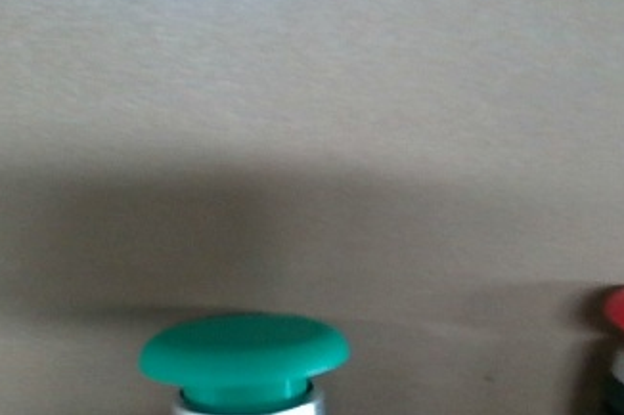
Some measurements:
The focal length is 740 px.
How long do you think the green button located at column 236, row 364 is (cm)? Just the number. -> 3.7
Work out how far the green button located at column 236, row 364 is from the camera's viewpoint. Use cm. Just the number. -> 12.8
